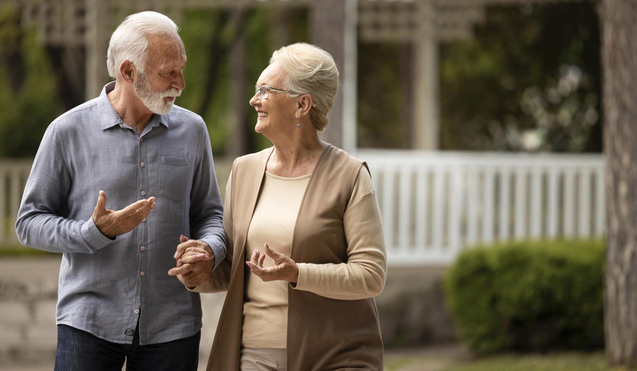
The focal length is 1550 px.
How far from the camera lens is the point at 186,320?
18.3 feet

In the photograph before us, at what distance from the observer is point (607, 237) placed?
12.6m

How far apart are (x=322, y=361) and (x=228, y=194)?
33.7 inches

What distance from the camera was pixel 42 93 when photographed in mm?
31594

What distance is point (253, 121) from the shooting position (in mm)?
35969

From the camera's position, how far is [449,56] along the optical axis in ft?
90.4

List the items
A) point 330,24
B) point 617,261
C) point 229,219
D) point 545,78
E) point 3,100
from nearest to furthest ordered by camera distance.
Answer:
point 229,219
point 617,261
point 330,24
point 545,78
point 3,100

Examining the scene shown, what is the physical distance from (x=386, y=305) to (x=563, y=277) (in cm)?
303

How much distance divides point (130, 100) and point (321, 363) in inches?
45.6

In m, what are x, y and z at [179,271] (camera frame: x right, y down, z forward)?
(-0.47, 0.29, 5.27)

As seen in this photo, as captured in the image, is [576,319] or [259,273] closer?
[259,273]

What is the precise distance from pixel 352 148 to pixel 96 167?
1165 centimetres

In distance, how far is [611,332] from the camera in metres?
12.5

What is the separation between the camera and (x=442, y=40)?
2281cm

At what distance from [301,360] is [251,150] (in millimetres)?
27334

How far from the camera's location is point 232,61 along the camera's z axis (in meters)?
28.2

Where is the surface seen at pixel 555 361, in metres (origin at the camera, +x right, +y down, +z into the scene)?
(2.11, 1.57, 13.80)

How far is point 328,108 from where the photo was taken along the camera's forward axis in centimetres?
555

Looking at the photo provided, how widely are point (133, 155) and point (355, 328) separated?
983mm

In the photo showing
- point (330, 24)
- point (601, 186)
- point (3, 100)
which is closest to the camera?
point (330, 24)

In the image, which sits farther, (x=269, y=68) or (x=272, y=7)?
(x=272, y=7)

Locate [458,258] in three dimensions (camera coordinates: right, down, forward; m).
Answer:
(1.40, 0.74, 15.52)

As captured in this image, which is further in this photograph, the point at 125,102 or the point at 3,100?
the point at 3,100
